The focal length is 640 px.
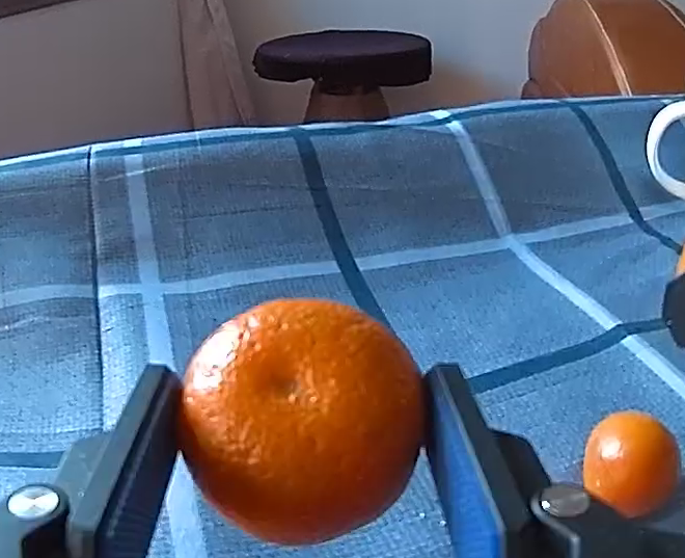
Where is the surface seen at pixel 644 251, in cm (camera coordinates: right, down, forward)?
(18.8, -1.3, 36.4)

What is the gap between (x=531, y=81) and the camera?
6.621ft

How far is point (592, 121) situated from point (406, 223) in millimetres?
176

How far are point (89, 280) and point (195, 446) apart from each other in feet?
0.768

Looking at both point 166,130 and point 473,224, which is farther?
point 166,130

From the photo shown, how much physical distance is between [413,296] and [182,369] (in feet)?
0.410

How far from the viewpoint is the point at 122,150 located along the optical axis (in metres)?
0.365

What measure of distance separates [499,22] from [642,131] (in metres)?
2.058

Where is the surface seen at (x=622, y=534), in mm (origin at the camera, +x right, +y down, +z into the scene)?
(37, 34, 74)

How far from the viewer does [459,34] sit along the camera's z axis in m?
2.309

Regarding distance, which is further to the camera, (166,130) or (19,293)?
(166,130)

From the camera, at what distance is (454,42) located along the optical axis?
7.633ft

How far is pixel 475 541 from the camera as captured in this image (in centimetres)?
8.3

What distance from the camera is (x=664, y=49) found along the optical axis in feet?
3.815

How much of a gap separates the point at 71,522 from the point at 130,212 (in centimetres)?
28.9

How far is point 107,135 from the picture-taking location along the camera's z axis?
1.876 meters

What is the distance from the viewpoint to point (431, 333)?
30.0 cm

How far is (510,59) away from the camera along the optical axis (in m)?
2.315

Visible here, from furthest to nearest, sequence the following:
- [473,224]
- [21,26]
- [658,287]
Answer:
[21,26] > [473,224] > [658,287]

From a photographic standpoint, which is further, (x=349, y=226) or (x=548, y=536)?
(x=349, y=226)

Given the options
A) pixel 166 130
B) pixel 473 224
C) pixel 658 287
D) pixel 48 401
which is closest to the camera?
pixel 48 401

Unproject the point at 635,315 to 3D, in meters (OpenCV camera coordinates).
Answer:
(0.150, 0.021, 0.301)

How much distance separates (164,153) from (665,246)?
31.9 centimetres
